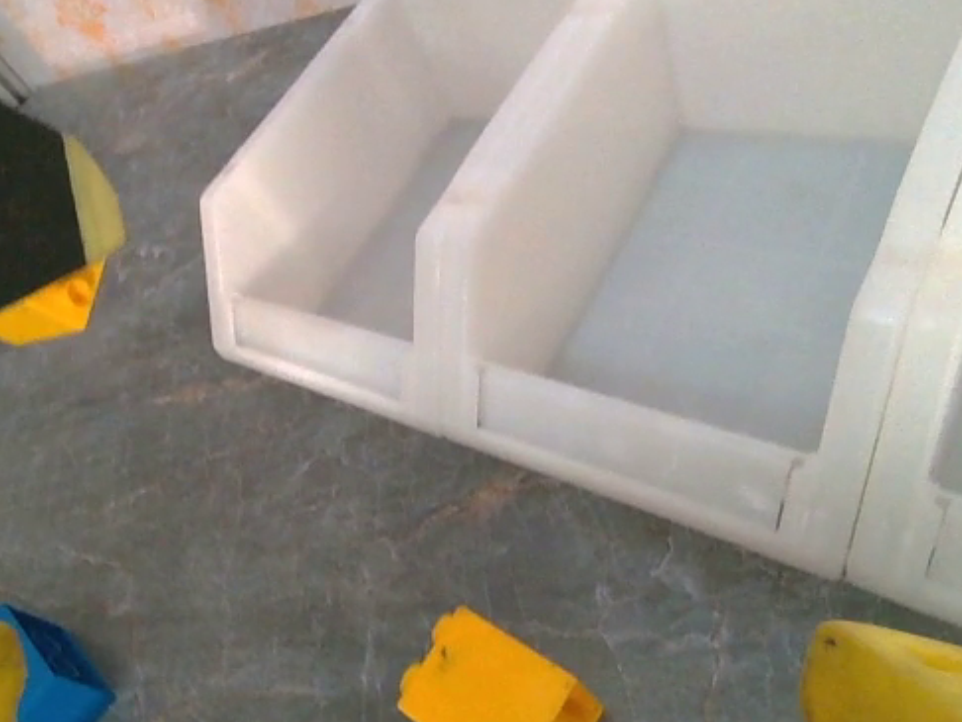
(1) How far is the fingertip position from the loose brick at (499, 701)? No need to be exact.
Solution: 11 centimetres
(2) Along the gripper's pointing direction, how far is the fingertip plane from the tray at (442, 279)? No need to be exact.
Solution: 16 centimetres
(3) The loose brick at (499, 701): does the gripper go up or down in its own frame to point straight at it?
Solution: down
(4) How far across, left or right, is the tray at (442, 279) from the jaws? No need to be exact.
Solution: 1 centimetre to the right
